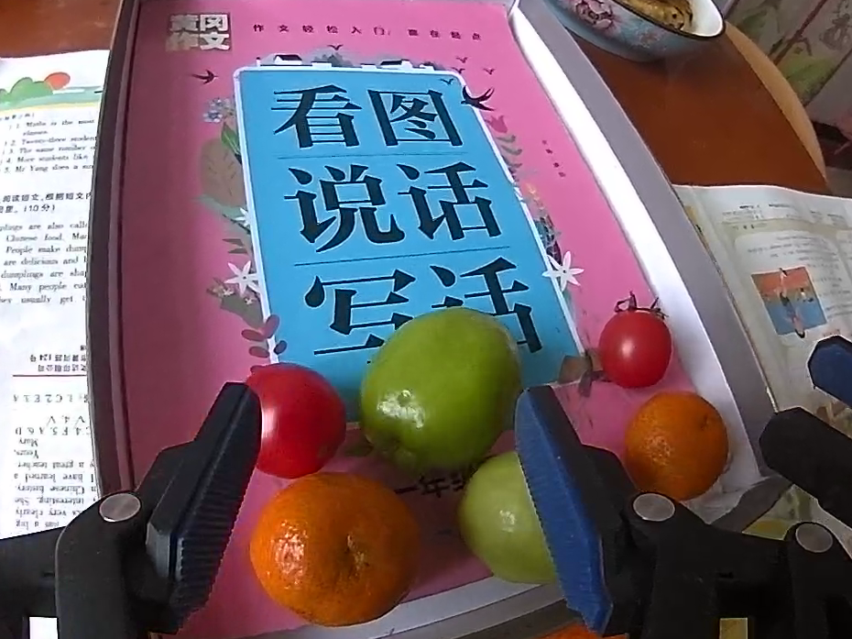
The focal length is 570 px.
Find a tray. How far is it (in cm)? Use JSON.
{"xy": [111, 210], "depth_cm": 17.6}
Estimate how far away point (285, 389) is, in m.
0.14
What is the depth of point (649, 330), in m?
0.19
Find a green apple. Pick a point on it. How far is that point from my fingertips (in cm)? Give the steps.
Where the fingertips would meet: pixel (393, 397), depth ~ 13.1 cm
Green apple: pixel (441, 391), depth ~ 14.5 cm
Ahead = object depth - fingertip depth = 14.5 - 13.1 = 1.4 cm
Right of the fingertips ~ 1.3 cm
Down from the fingertips ~ 0.2 cm
Total distance = sqrt(ahead**2 + right**2 + down**2) = sqrt(1.4**2 + 1.3**2 + 0.2**2) = 1.9 cm
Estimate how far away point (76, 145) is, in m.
0.21
